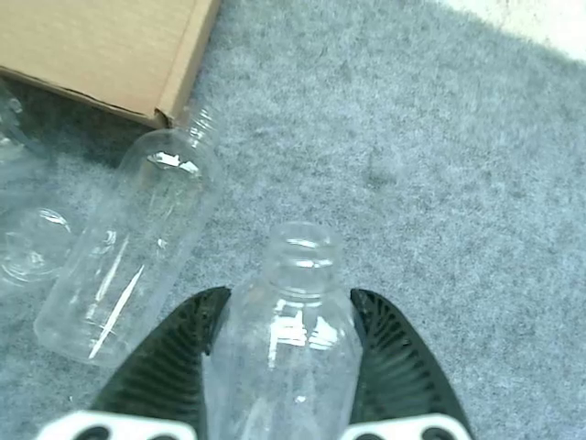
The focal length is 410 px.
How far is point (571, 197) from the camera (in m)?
0.236
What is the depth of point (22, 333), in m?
0.183
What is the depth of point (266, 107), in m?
0.201
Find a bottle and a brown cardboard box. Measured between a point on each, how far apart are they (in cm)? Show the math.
Bottle: pixel (129, 256), depth ≈ 19.0 cm
Brown cardboard box: pixel (124, 57), depth ≈ 18.7 cm
Difference across the image ≈ 9.0 cm
Depth difference = 19.0 − 18.7 = 0.3 cm
Total distance = √(difference across the image² + depth difference²) = √(9.0² + 0.3²) = 9.0 cm
